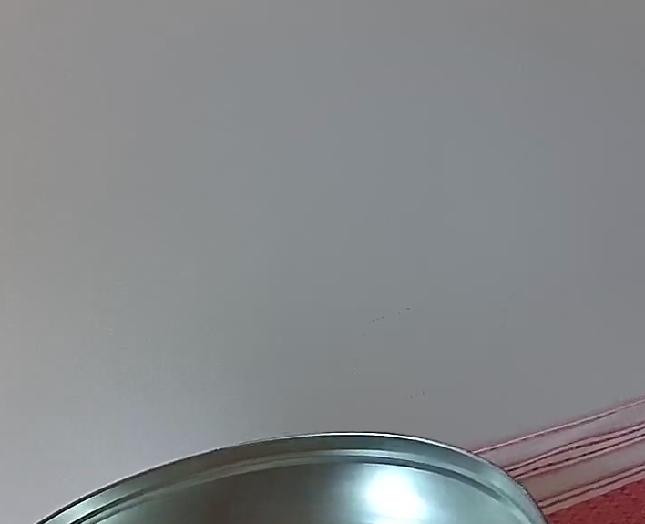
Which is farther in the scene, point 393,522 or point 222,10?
point 222,10

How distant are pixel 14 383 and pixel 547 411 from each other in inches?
15.93

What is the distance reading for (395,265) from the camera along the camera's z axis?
388mm

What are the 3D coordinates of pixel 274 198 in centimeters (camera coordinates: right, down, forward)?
(-3.1, -4.3, 37.4)

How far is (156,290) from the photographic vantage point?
1.209 feet

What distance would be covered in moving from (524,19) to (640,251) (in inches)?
7.98

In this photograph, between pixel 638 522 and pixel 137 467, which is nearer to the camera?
pixel 638 522

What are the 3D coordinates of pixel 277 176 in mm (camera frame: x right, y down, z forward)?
(-29, -57, 374)

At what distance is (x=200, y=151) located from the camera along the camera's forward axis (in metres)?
0.366

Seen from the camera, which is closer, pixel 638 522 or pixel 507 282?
pixel 638 522

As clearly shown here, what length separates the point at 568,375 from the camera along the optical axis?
16.21 inches

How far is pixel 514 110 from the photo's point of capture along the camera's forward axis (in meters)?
0.390

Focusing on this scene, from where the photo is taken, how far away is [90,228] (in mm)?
360

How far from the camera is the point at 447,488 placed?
0.268 metres

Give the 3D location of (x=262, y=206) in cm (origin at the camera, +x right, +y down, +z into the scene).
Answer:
(-3.9, -3.7, 37.4)

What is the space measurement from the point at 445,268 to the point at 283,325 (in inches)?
4.68

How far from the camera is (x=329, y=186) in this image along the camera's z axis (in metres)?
0.379

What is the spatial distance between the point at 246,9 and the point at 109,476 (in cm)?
34.1

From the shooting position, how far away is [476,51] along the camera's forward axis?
0.382 meters

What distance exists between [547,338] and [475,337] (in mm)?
61

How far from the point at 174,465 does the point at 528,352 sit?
0.876 ft
